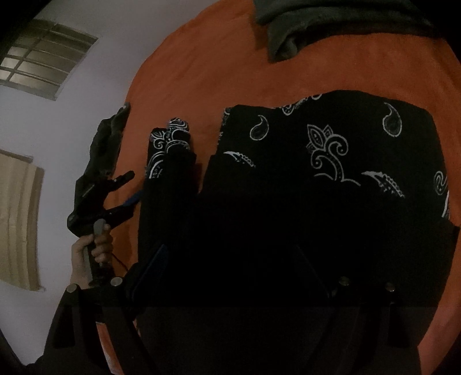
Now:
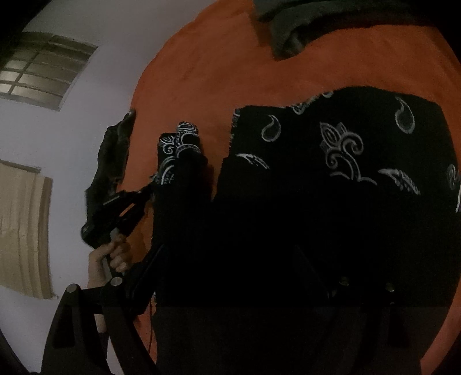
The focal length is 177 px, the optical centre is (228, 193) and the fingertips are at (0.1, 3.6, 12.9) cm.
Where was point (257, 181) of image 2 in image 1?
[242, 179]
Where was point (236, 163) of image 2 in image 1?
[223, 160]
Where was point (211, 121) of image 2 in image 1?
[203, 120]
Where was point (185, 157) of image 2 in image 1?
[175, 153]
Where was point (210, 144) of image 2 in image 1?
[200, 142]
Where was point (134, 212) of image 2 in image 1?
[123, 205]
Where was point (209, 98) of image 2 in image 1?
[203, 97]
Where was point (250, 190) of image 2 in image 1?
[235, 186]
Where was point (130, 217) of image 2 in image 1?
[119, 209]
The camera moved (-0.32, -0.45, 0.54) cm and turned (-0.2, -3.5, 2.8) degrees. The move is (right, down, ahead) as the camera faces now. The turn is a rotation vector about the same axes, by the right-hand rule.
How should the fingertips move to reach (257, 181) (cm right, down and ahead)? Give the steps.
Same point in image 1: (242, 179)
Lens distortion: small
Without the rotation = (242, 179) rotated by (0.2, 3.5, -2.8) degrees = (252, 177)
Parallax in x = 252 − 257 = -5 px, too small to triangulate
Depth ≈ 15.0 cm
Right of the camera = (x − centre x) × depth / focal length = (257 − 228) × 15.0 / 177 = 2.5 cm
Down from the camera = (y − centre y) × depth / focal length = (181 − 193) × 15.0 / 177 = -1.0 cm
From the fingertips = (right, down, depth) − fingertips = (2.5, -1.0, 15.0) − (0.1, 3.6, 12.9) = (2.4, -4.6, 2.1) cm
Between the fingers? no
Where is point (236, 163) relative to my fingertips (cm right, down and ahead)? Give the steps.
Same point in image 1: (223, 160)
Lens distortion: small
Without the rotation = (223, 160) rotated by (0.2, 3.5, -2.8) degrees = (232, 159)
Parallax in x = 232 − 236 = -4 px, too small to triangulate
Depth ≈ 16.6 cm
Right of the camera = (x − centre x) × depth / focal length = (236 − 228) × 16.6 / 177 = 0.8 cm
Down from the camera = (y − centre y) × depth / focal length = (163 − 193) × 16.6 / 177 = -2.8 cm
From the fingertips = (right, down, depth) − fingertips = (0.8, -2.8, 16.6) − (0.1, 3.6, 12.9) = (0.7, -6.4, 3.7) cm
Between the fingers? no
